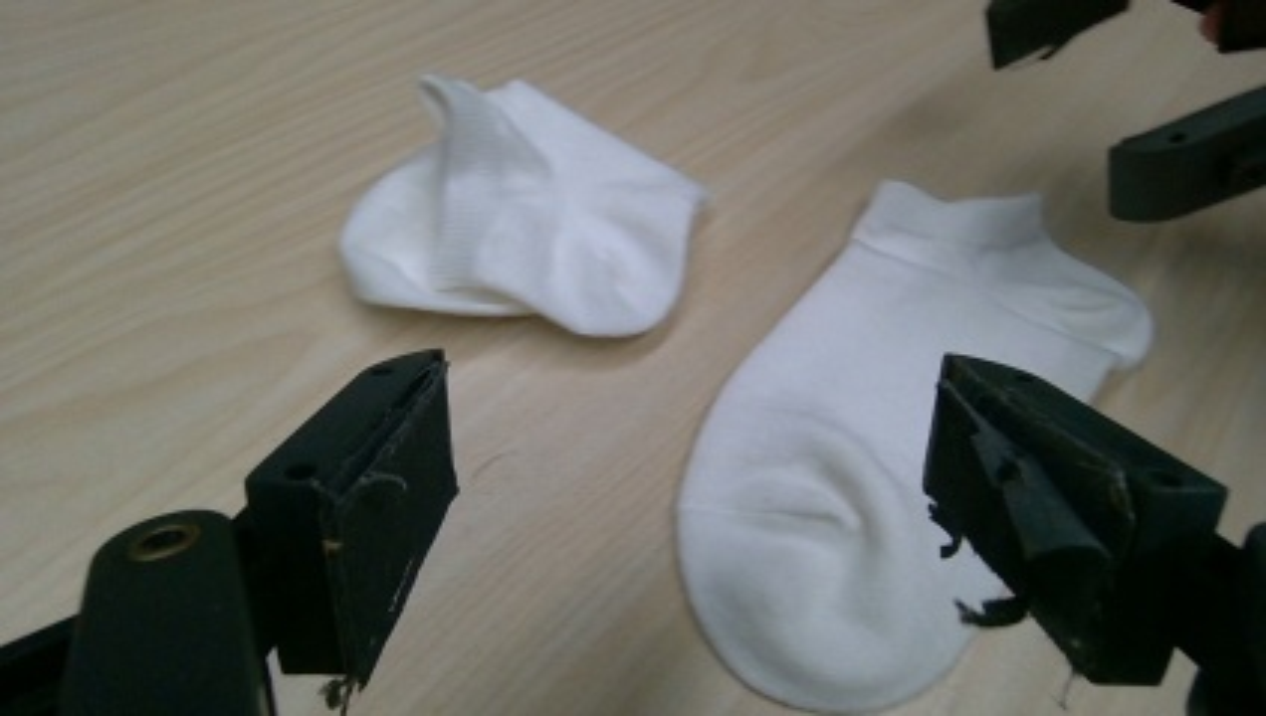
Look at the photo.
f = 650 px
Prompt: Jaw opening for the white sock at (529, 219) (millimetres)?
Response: Probably around 89 mm.

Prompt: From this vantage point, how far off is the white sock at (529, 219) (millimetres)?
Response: Looks like 182 mm.

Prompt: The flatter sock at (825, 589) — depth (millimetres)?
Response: Its depth is about 144 mm.

